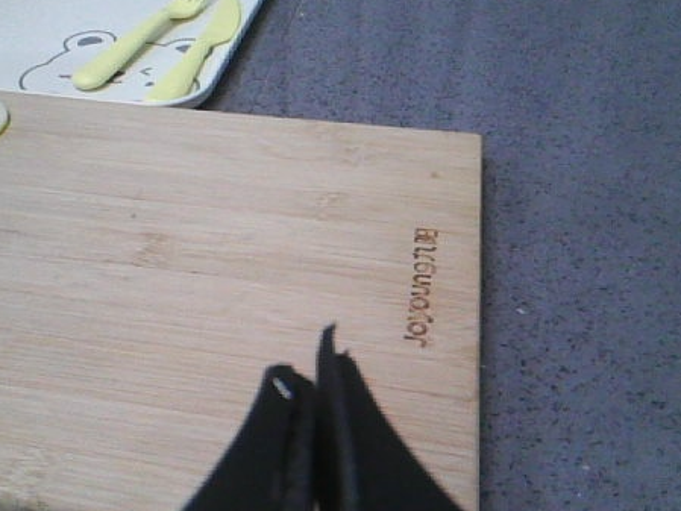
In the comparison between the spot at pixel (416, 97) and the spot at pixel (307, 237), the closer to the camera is the spot at pixel (307, 237).
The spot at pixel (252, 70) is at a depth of 483 millimetres.
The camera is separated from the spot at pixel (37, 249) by 322 millimetres.
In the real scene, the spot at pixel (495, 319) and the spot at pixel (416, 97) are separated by 187 millimetres, point to point.
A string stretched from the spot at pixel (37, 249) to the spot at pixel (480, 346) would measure 192 millimetres.
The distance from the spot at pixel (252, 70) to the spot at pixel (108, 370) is 267 millimetres.
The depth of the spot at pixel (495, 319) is 322 millimetres.
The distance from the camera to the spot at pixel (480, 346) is 289 millimetres.
